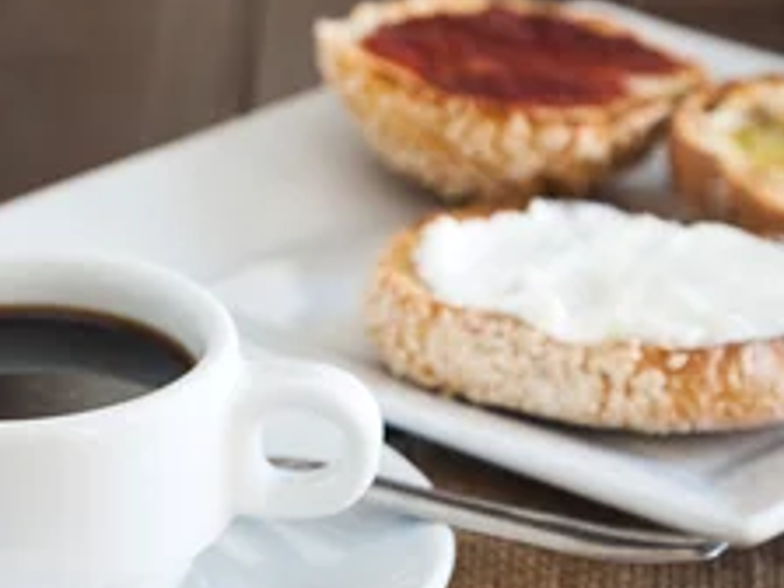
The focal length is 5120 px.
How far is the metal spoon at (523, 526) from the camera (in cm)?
92.8
